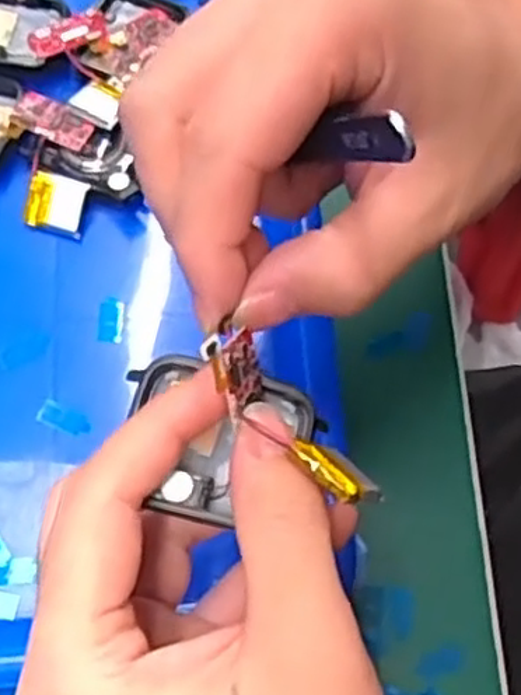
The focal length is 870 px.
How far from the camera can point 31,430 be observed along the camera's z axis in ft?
0.979

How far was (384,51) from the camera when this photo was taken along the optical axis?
0.616 feet

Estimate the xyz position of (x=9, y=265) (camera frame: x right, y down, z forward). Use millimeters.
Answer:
(-90, -29, 323)

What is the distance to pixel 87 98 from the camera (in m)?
0.336

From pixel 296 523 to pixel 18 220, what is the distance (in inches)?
7.58

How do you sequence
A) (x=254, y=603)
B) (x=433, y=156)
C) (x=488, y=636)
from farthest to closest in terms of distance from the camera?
(x=488, y=636), (x=433, y=156), (x=254, y=603)

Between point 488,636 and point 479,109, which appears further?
point 488,636

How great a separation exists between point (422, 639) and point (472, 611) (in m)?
0.020

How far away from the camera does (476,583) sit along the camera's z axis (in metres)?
0.293

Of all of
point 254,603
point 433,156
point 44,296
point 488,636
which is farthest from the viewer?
point 44,296

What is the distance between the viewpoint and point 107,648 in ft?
0.582

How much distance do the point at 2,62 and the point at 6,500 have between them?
170 mm

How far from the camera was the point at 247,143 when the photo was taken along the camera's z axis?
187mm

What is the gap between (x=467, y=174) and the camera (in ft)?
0.689

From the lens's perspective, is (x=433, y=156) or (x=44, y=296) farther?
(x=44, y=296)

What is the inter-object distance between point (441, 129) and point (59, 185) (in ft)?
0.550

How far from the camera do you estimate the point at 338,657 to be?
0.583 feet

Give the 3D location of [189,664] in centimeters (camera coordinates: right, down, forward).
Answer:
(-1.5, 6.6, 18.1)

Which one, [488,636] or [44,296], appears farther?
[44,296]

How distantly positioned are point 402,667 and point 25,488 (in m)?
0.137

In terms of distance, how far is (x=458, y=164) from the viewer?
0.208 metres

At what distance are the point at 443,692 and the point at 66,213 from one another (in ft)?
0.697

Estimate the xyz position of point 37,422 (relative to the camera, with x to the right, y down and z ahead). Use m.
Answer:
(-0.075, 0.026, 0.300)
